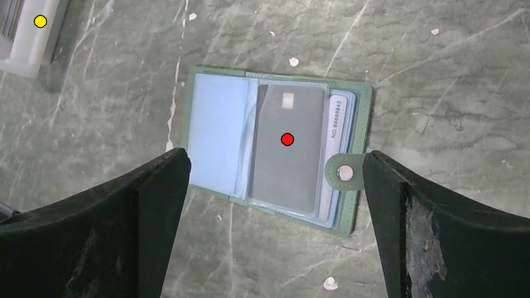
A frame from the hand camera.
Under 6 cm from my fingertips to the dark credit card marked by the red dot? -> no
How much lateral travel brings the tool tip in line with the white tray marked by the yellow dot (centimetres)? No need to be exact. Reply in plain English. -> Around 26 cm left.
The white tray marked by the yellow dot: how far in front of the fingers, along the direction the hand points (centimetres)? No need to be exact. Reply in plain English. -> 22 cm more.
